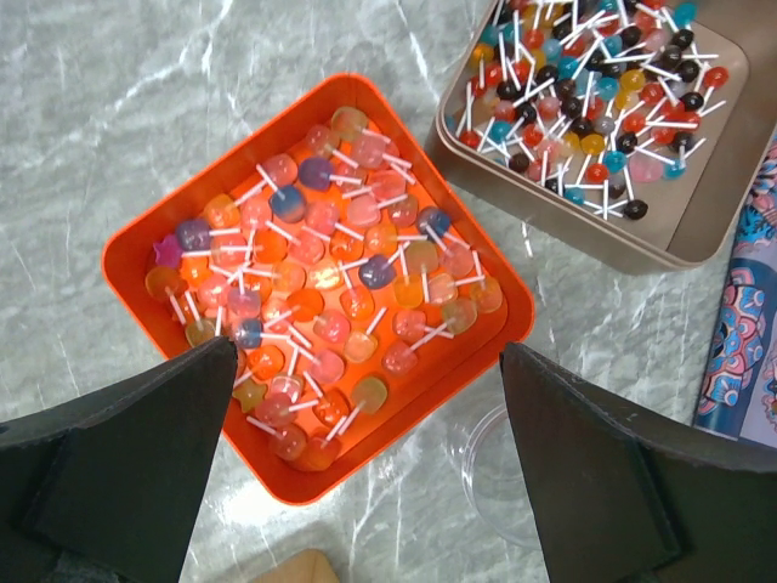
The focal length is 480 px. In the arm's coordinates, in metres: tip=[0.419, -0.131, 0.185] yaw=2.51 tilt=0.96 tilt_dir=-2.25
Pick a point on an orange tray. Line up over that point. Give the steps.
Orange tray: pixel (449, 364)
Going straight down, the gripper lands at: (364, 341)
Gap right in the picture ≈ 0.058 m
Gap up in the picture ≈ -0.016 m
Picture right, in the arm's axes = (cos(yaw), sin(yaw)) = (cos(2.51), sin(2.51)) = (-0.807, 0.590)
Picture up, in the arm's axes = (-sin(yaw), cos(yaw)) = (-0.590, -0.807)
Move = gap right × picture right + gap up × picture up = 0.058 × (-0.807, 0.590) + (-0.016) × (-0.590, -0.807) = (-0.037, 0.047) m
New position = tip + move = (0.419, -0.131) + (-0.037, 0.047) = (0.382, -0.084) m
Length of the move = √((-0.037)² + 0.047²) = 0.060 m
Lined up already (within 0.02 m)? 0.060 ≥ 0.02, so no
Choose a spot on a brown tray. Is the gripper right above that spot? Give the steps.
Brown tray: pixel (695, 209)
Going straight down, the gripper lands at: (364, 341)
Gap right in the picture ≈ 0.226 m
Gap up in the picture ≈ 0.091 m
Picture right, in the arm's axes = (cos(yaw), sin(yaw)) = (cos(2.51), sin(2.51)) = (-0.807, 0.590)
Picture up, in the arm's axes = (-sin(yaw), cos(yaw)) = (-0.590, -0.807)
Move = gap right × picture right + gap up × picture up = 0.226 × (-0.807, 0.590) + 0.091 × (-0.590, -0.807) = (-0.236, 0.060) m
New position = tip + move = (0.419, -0.131) + (-0.236, 0.060) = (0.183, -0.071) m
Length of the move = √((-0.236)² + 0.060²) = 0.244 m
Lined up (within 0.02 m)? 0.244 ≥ 0.02, so no
